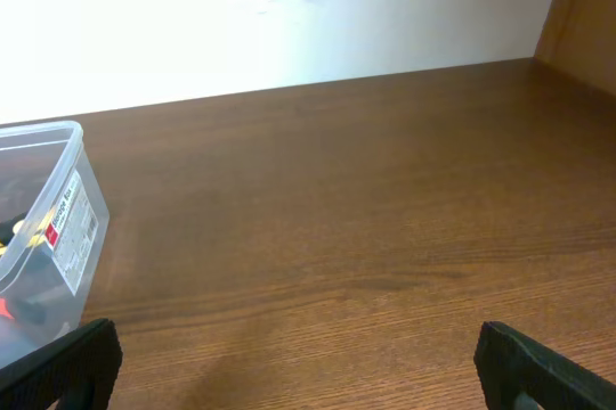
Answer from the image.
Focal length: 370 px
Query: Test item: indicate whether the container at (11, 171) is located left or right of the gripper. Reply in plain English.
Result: In the photo, the container is found to the left of the gripper.
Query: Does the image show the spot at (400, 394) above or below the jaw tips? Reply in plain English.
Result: The spot at (400, 394) appears below the jaw tips in the image.
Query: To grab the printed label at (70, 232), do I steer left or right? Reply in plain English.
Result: To center on the printed label at (70, 232), the arm must translate left.
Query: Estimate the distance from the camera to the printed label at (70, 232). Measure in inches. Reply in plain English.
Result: The camera's distance to the printed label at (70, 232) comes out to 10.5 inches.
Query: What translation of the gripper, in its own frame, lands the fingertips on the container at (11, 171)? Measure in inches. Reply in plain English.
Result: Measured from the fingertips in gripper coordinates, the container at (11, 171) lies 10.2 inches left, 1.5 inches down and 9.4 inches forward.
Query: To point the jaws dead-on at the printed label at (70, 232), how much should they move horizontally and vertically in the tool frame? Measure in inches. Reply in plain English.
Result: The alignment correction needed for the printed label at (70, 232) in the tool frame is 6.5 inches left and 2.3 inches down.
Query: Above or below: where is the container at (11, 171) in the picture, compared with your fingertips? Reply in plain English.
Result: In the picture, the container at (11, 171) is above the fingertips.
